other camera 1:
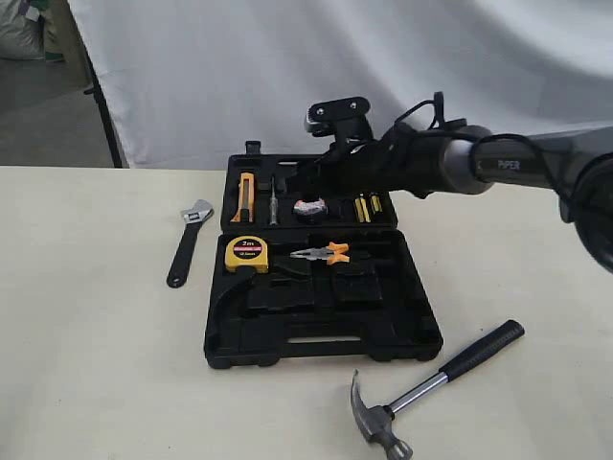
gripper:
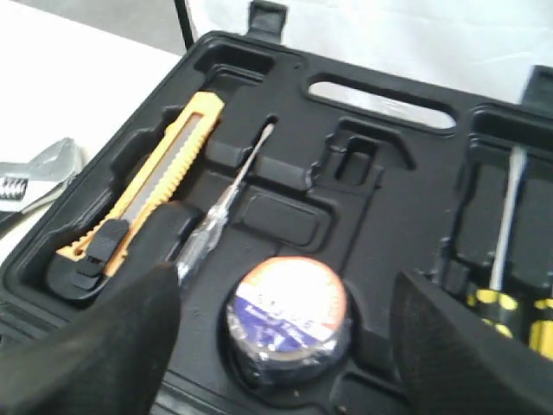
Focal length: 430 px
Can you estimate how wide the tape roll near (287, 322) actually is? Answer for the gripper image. 51 mm
